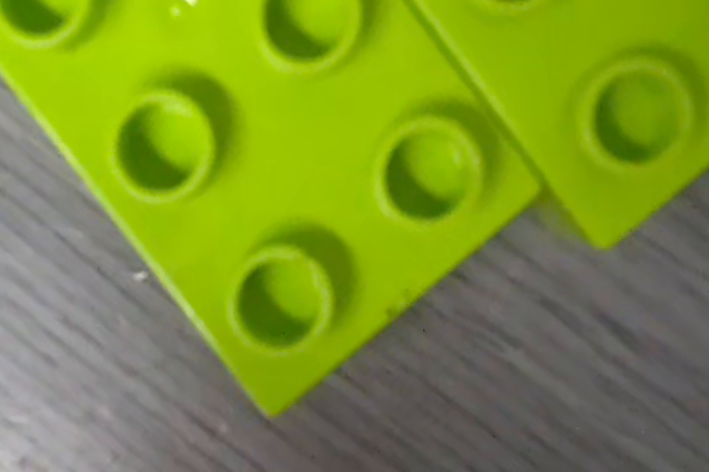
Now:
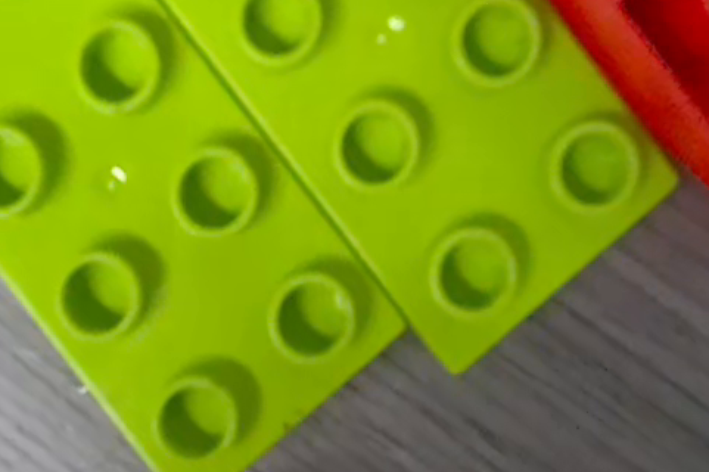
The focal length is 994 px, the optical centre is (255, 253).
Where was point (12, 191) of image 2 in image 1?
[53, 16]
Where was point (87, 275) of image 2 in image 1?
[146, 120]
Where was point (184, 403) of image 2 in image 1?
[266, 280]
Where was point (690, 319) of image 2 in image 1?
out of view
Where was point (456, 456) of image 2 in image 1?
[583, 357]
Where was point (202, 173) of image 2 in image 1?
out of view
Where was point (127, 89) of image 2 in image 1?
out of view
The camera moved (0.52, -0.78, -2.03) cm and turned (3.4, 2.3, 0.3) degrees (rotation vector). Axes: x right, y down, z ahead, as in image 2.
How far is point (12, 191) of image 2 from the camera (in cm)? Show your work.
Match in image 1: (53, 16)
Lens distortion: small, but non-square pixels can throw off triangulation
Depth ≈ 10.8 cm
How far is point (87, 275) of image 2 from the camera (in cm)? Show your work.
Match in image 1: (146, 120)
Lens distortion: small, but non-square pixels can throw off triangulation
Depth ≈ 10.8 cm
